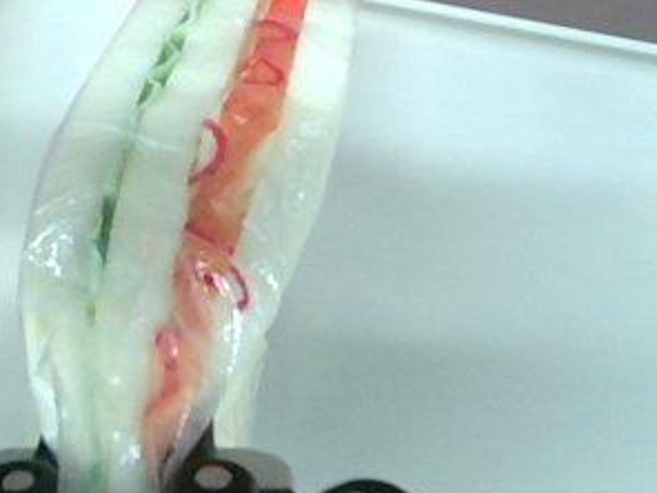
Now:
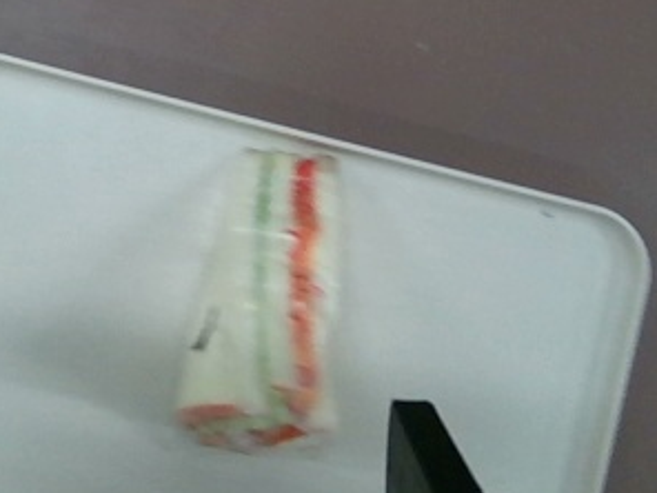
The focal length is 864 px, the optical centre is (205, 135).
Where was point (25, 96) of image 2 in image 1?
[108, 6]
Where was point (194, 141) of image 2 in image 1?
[389, 58]
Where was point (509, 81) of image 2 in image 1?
out of view
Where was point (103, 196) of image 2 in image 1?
hidden
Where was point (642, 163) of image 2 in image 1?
out of view
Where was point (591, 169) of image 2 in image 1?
out of view
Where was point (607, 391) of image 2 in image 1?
out of view
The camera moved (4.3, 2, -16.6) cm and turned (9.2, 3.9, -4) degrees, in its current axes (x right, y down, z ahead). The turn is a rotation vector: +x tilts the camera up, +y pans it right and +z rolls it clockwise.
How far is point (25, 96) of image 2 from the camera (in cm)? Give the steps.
In image 1: (108, 6)
Lens distortion: small
Without the rotation = (108, 6) rotated by (-9.2, -3.9, 4) degrees = (54, 137)
Shift in y = 137 - 96 = 41 px
Pixels from centre = 137 - 135 = 2 px
Depth = (focal length * move down - pixels from centre * move ahead) / shift = (864 * 2 - 2 * (-16.6)) / 41 = (1728 - (-33.2)) / 41 = 1761.2 / 41 = 43.0 cm
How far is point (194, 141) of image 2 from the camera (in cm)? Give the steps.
In image 1: (389, 58)
Lens distortion: small
Without the rotation = (389, 58) rotated by (-9.2, -3.9, 4) degrees = (328, 208)
Shift in x = 328 - 194 = 134 px
Pixels from centre = 328 - 205 = 123 px
Depth = (focal length * move right - pixels from centre * move ahead) / shift = (864 * 4.3 - 123 * (-16.6)) / 134 = (3715.2 - (-2041.8)) / 134 = 5757 / 134 = 43.0 cm
